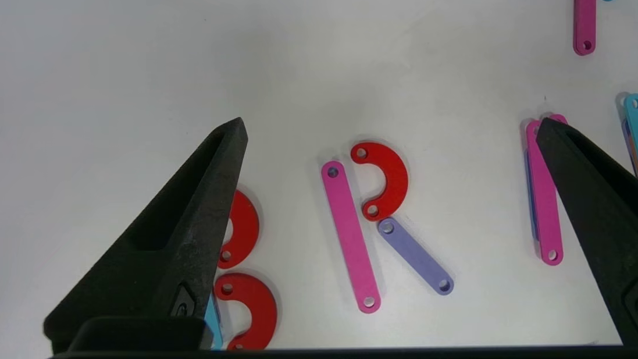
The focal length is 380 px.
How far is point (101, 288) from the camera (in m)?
0.067
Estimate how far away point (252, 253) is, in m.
0.318
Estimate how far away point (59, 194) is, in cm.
30.7
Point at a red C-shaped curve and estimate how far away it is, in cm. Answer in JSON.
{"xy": [370, 153], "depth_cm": 32.9}
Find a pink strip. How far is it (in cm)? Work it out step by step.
Location: (334, 174)
Edge pixels: (330, 162), (371, 313)
Span in the image = sqrt((371 - 330)^2 + (313 - 162)^2) = 156 px
Actual span: about 13.2 cm
Depth = focal length * actual span / span in the image = 380 * 13.2 / 156 = 32.2 cm
